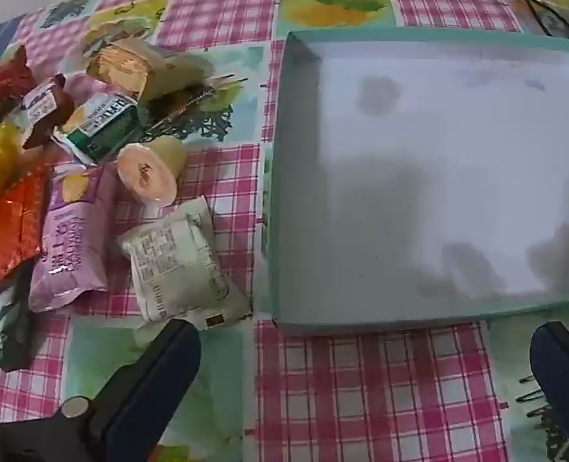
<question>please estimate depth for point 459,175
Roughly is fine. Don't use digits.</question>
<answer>Two hundred thirty-five millimetres.</answer>
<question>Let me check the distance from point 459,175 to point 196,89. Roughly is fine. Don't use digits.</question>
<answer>Two hundred eighteen millimetres.</answer>
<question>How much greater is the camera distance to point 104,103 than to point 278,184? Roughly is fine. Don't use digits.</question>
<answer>Forty-seven millimetres.</answer>
